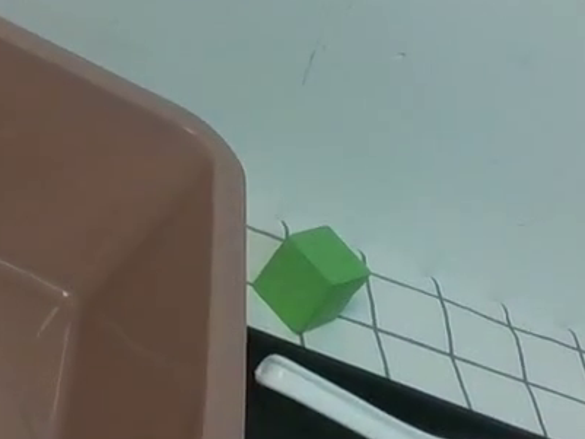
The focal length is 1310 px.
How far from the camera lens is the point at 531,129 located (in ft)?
2.296

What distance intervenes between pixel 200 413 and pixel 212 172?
13.7 centimetres

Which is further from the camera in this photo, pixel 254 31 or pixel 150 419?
pixel 254 31

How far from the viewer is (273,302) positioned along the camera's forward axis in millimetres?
636

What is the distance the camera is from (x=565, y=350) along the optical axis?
0.766 m

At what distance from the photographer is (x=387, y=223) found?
725 mm

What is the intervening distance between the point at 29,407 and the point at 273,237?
21.2cm

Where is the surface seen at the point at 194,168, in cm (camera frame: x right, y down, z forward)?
(-3.9, -2.1, 52.9)

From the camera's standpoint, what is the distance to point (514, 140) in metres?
0.704

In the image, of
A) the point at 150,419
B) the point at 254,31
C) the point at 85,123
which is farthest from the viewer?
the point at 254,31

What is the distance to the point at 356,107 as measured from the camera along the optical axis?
26.56 inches

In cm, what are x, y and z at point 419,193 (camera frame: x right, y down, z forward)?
(6.7, -1.4, 71.5)

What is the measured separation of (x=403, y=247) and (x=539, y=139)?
93mm

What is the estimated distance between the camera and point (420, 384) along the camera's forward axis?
2.165ft

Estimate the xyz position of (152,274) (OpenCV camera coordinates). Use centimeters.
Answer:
(-5.4, 2.1, 50.8)

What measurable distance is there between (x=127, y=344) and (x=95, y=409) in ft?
0.089

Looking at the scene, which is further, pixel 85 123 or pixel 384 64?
pixel 384 64

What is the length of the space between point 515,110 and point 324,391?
0.649ft

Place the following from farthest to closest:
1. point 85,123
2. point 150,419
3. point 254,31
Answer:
point 254,31
point 85,123
point 150,419

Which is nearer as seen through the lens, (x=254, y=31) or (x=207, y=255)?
(x=207, y=255)

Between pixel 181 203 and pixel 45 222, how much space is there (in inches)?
2.41

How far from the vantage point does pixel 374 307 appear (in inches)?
27.13

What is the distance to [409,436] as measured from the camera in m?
0.588
